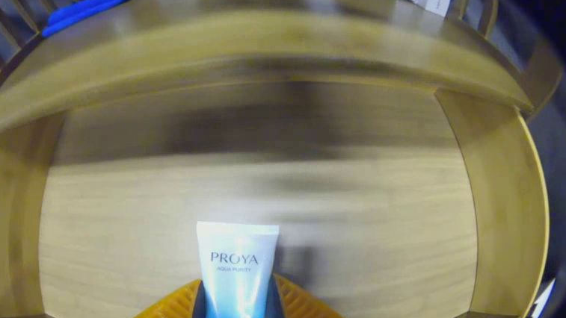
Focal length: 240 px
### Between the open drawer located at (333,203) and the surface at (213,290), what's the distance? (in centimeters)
12.5 cm

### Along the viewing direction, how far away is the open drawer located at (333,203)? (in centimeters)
19.8 cm

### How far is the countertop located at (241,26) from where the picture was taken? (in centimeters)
12.1 cm

